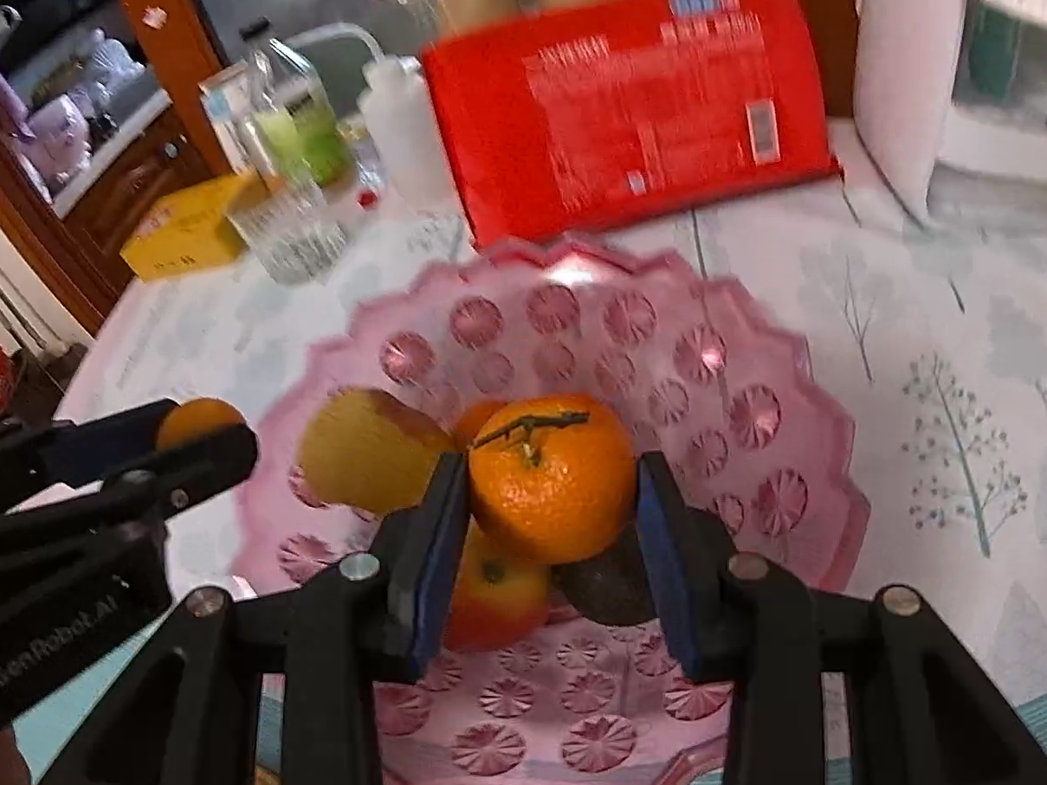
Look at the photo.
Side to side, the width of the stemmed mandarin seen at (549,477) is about 0.036 meters.
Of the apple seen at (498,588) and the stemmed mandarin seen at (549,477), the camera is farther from the apple.
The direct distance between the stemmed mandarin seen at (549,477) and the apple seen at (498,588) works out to 0.113 meters.
